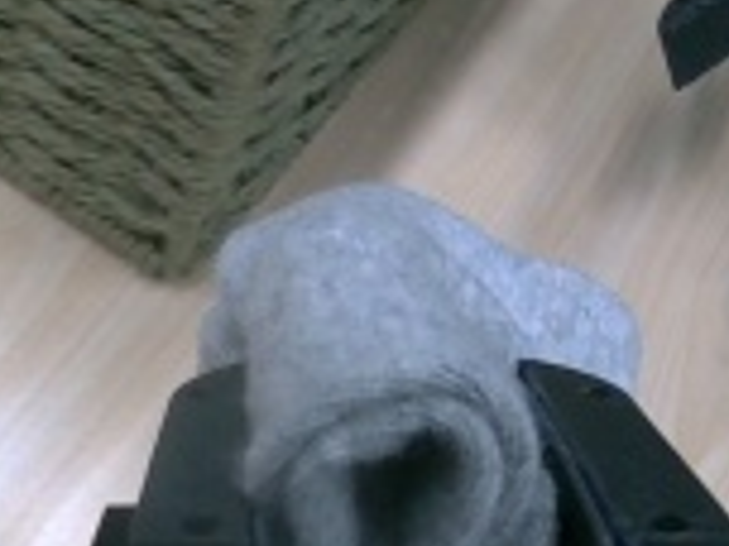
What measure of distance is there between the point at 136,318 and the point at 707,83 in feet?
0.71

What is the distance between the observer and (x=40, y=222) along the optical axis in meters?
0.24

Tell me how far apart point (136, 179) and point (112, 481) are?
65 mm

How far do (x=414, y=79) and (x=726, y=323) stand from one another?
0.373 feet

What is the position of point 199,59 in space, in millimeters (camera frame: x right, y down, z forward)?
(-30, -39, 192)

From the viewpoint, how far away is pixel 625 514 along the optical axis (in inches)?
2.91

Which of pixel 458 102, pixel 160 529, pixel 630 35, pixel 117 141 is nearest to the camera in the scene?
pixel 160 529

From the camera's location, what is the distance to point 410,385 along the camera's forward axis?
77mm

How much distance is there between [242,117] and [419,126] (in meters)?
0.10

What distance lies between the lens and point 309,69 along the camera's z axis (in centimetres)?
23.9

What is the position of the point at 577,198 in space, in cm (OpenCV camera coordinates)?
(6.1, -2.1, 30.9)

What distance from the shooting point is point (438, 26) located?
329 mm

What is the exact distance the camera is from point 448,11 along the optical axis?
33.5cm

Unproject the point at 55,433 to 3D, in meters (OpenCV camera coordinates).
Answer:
(-0.066, 0.034, 0.216)

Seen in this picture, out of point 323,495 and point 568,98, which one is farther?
point 568,98

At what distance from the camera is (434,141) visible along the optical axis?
0.992 feet

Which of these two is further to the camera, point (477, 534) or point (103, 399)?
point (103, 399)

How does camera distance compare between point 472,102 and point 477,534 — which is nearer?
point 477,534

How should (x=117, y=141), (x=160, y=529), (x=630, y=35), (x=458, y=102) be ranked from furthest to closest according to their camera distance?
(x=630, y=35) > (x=458, y=102) > (x=117, y=141) > (x=160, y=529)

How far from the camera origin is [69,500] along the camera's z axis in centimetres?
20.9

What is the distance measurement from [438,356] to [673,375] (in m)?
0.22

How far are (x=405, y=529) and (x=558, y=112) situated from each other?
26.2 cm

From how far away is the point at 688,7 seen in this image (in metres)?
0.29
